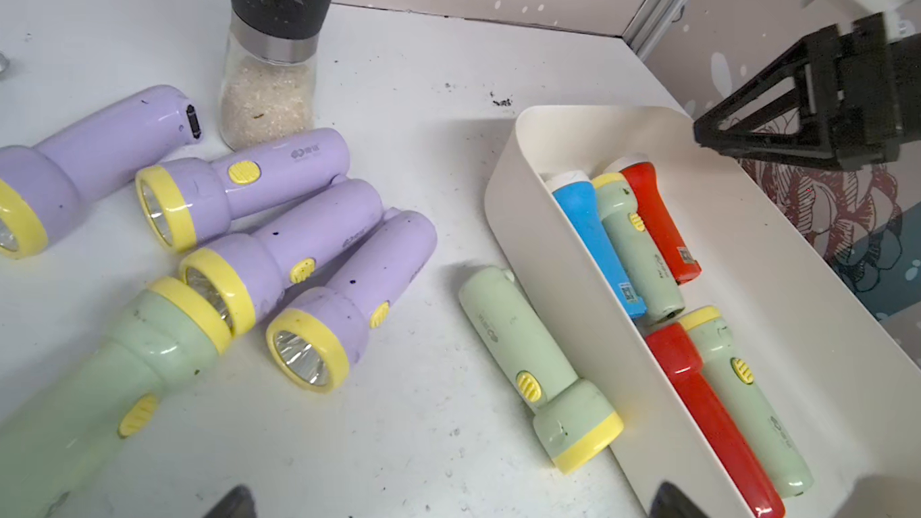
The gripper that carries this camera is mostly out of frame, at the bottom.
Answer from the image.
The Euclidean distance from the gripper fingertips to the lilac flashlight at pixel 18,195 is 23.5 centimetres.
